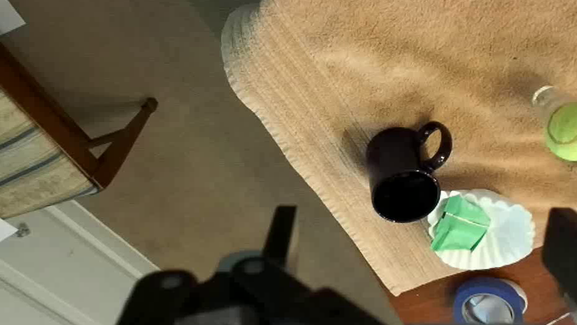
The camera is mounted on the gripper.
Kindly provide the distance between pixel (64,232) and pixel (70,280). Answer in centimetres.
18 cm
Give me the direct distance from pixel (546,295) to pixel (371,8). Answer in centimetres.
59 cm
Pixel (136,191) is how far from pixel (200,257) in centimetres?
39 cm
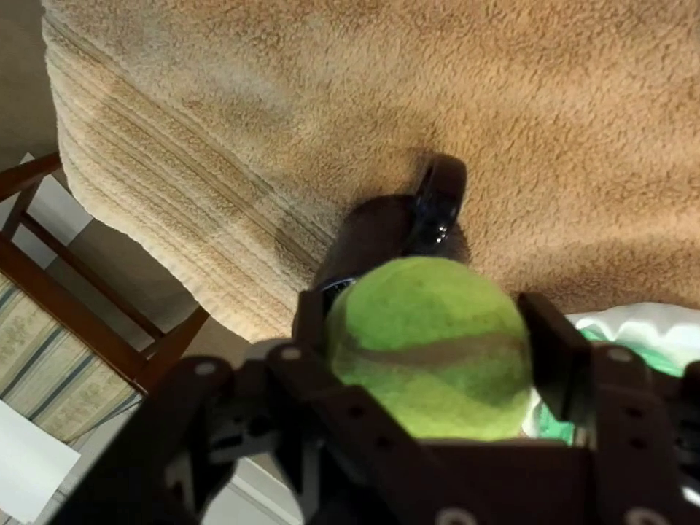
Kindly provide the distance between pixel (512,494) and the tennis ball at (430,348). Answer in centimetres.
6 cm
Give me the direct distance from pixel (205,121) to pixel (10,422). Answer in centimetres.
110 cm
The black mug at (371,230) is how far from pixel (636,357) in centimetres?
16 cm
